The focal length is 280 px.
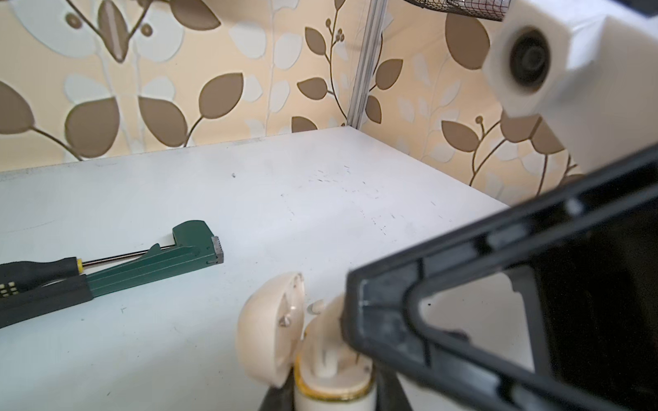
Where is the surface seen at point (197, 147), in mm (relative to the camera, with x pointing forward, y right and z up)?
(549, -256, 105)

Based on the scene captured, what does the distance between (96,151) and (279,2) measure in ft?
1.41

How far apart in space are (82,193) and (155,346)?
0.875 ft

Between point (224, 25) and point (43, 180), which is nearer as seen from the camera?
point (43, 180)

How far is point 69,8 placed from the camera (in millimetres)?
385

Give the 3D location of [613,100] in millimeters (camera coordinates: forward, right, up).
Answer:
(93, 98, 34)

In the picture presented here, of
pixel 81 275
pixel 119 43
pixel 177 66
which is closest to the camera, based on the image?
pixel 81 275

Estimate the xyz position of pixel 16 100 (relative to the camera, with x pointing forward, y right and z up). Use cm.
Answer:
(38.7, -42.1, 13.2)

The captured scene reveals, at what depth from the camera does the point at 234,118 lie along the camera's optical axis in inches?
24.19

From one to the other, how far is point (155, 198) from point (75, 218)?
0.284 ft

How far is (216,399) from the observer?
0.682ft

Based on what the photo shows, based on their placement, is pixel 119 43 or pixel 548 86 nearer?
pixel 548 86

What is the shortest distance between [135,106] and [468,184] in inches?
28.66

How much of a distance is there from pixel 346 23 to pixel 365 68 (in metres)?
0.13

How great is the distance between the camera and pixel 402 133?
0.80 metres

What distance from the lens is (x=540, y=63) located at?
100mm

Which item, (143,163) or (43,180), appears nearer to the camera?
(43,180)

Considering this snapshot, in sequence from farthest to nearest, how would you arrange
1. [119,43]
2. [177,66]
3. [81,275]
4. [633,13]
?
[177,66] > [119,43] > [81,275] > [633,13]

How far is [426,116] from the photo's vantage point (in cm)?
74.1

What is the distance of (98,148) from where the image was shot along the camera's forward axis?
47.1 cm

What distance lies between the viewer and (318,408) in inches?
2.50

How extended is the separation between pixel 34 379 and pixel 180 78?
458 millimetres

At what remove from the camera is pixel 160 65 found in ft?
1.58
